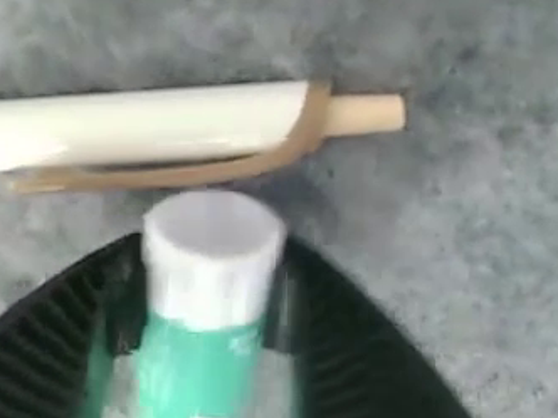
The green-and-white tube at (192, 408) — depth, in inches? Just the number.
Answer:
4.7
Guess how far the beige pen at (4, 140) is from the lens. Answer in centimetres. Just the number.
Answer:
10.7
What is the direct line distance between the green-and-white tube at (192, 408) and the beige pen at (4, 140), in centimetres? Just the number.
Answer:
5.0
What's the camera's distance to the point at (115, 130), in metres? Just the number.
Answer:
0.107
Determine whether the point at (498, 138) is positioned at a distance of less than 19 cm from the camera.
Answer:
Yep.
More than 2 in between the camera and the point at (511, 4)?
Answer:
Yep.
